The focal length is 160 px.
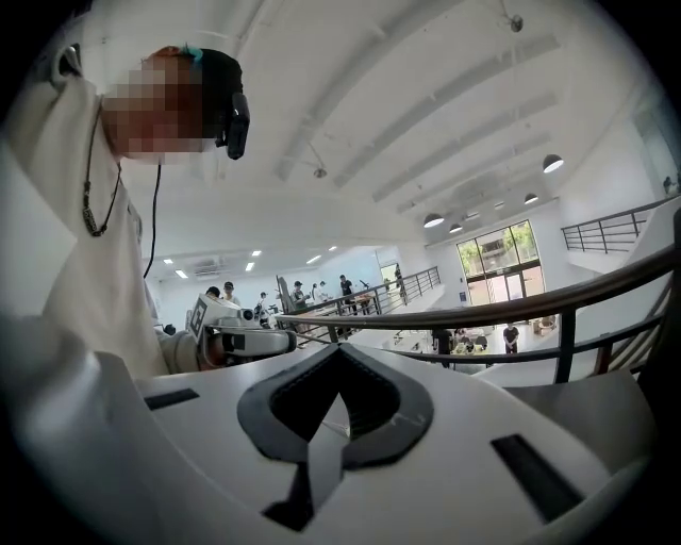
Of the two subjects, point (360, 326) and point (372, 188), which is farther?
point (372, 188)

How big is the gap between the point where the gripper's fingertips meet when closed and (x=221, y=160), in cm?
302.4

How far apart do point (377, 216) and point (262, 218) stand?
132.28 inches

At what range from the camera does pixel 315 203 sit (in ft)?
11.719

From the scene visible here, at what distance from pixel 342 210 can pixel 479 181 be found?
474.4 cm

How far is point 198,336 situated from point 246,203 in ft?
10.422

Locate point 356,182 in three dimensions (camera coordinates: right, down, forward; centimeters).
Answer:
(43.9, -225.7, 394.4)

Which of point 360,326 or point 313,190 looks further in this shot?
point 313,190

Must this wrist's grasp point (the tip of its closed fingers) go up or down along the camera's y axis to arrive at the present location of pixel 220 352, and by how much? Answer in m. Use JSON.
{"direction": "down", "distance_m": 0.068}

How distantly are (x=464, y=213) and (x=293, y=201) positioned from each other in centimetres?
623.3

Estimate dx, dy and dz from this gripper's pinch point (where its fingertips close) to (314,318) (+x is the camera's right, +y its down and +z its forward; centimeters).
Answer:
(-24.2, 43.4, 138.9)

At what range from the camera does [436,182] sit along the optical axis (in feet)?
13.797

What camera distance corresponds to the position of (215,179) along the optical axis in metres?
2.122

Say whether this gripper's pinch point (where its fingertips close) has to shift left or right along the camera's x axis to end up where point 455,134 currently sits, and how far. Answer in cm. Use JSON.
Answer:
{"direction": "right", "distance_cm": 257.3}

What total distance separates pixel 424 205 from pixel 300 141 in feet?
15.694

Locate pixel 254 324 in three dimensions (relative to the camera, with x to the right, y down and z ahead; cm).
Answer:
(-14.9, 9.8, 25.4)

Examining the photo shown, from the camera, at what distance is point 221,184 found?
2.296 m

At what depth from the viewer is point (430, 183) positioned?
423.6cm

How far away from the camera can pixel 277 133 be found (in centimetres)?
198.3

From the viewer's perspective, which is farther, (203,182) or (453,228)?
(453,228)

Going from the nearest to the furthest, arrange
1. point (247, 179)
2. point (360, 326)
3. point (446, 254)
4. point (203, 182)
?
point (360, 326) < point (203, 182) < point (247, 179) < point (446, 254)

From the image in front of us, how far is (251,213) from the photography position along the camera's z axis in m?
2.682

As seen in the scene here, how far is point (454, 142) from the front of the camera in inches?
107.08

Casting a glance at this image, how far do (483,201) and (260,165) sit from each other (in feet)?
23.185

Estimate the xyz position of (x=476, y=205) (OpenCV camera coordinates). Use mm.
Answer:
(5141, -2353, 4810)

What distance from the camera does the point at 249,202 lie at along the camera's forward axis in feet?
8.777

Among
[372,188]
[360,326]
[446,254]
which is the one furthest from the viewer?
[446,254]
